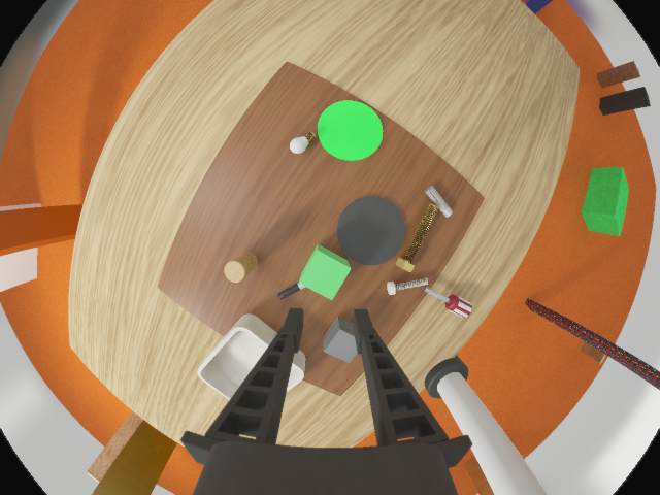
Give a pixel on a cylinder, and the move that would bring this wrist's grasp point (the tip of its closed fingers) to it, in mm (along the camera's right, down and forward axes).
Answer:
[240, 266], offset (-104, -30, 91)

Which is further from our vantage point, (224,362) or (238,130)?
(224,362)

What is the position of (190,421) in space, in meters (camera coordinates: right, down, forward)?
(-0.335, 0.416, 0.379)

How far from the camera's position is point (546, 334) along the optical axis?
1106 mm

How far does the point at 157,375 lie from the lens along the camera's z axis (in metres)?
0.355

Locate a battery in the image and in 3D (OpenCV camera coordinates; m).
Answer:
[290,291], at (-0.055, 0.061, 0.317)

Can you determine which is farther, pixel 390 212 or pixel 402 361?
pixel 402 361

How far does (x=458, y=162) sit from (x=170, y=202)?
45.1 centimetres

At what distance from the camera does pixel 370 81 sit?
0.929ft

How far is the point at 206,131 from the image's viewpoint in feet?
0.941

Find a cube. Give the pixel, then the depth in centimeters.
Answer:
(325, 272), 27.7 centimeters

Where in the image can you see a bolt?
[404,285]

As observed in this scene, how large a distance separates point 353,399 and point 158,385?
0.429 meters

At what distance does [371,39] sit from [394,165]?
0.226 metres

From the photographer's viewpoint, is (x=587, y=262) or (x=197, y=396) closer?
(x=197, y=396)

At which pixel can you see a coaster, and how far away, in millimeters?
(371,230), 314 millimeters

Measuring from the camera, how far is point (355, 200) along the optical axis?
1.004 ft

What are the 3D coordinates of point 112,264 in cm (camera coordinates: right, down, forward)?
(-41.9, 3.3, 31.3)

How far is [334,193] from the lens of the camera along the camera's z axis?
30.8 centimetres

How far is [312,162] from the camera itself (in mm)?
300

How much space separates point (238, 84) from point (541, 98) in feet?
1.998

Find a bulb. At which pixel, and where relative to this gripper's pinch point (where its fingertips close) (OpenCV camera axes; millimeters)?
[301,142], offset (-35, -186, 107)

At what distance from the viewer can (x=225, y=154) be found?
29.2 cm
